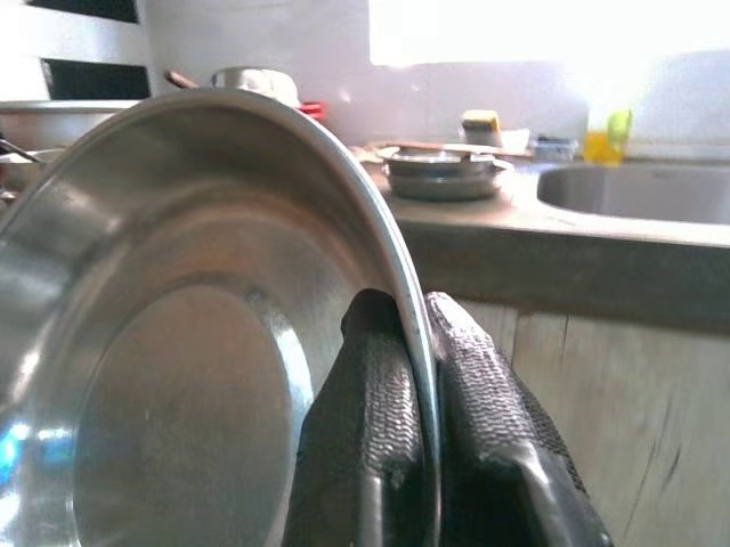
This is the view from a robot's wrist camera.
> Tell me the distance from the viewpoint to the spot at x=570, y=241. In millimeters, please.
431 millimeters
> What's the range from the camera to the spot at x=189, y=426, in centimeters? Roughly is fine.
14 centimeters
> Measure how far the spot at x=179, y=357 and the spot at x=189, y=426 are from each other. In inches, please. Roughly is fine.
1 inch
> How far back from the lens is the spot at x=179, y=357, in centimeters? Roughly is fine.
15 centimeters
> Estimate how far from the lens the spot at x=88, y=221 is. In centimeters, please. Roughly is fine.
16 centimeters
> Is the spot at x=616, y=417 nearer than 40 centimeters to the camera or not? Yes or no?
no
